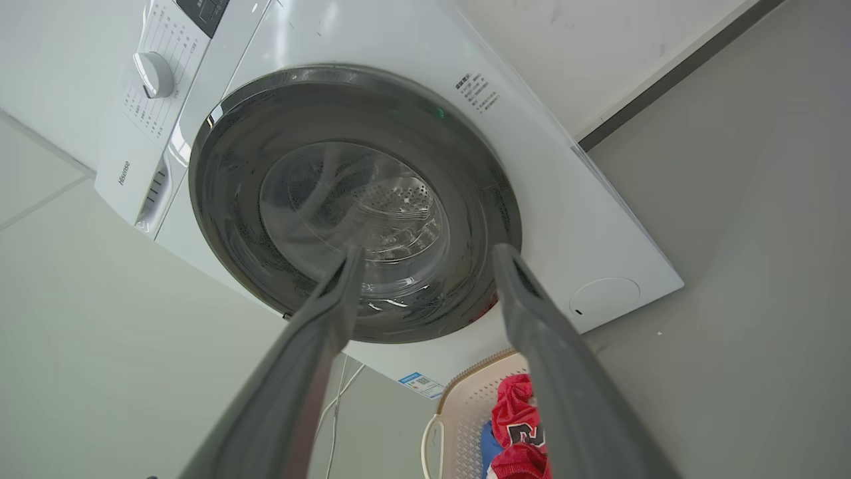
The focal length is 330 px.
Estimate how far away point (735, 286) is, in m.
0.492
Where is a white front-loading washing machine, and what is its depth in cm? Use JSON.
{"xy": [329, 127], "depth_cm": 39.5}
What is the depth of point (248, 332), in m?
1.290
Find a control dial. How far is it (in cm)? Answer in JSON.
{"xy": [151, 77], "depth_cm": 40.2}
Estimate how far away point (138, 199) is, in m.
0.531
